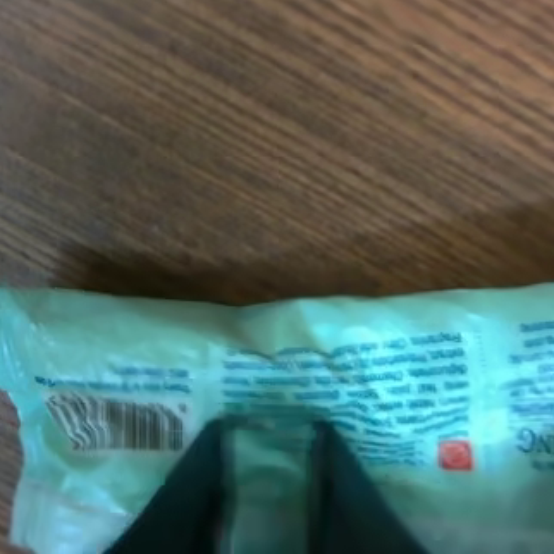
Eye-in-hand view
- Say the depth of the pale green packet. Measure in cm. Number only.
= 8.8
- Relative to the hand, does the pale green packet fall on the left or right?
= right
- up or down in the picture so the gripper points at the pale green packet
= up
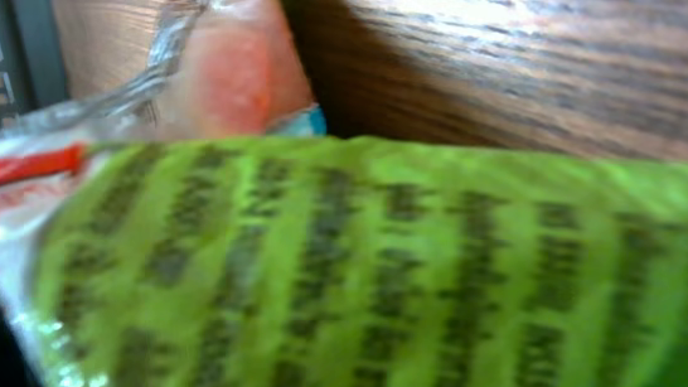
- Say the depth of the pale green packet. Measure in cm. Number only.
= 4.6
- up or down in the picture so the gripper points at the pale green packet
= up
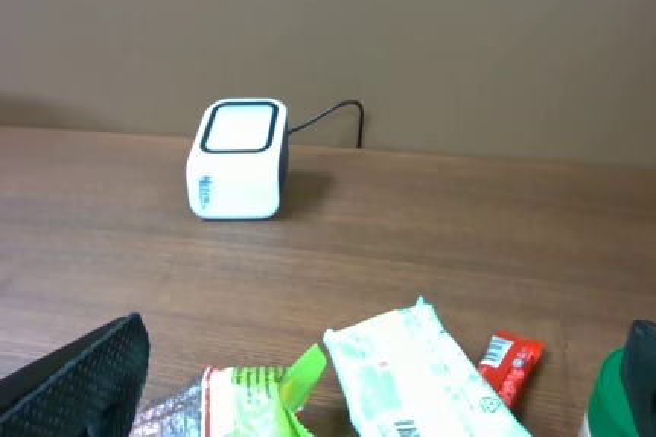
- Say the depth of the pale green packet @ (239, 401). Measure in cm. Number only.
= 24.3
- up or down in the picture so the gripper points at the pale green packet @ (239, 401)
= down
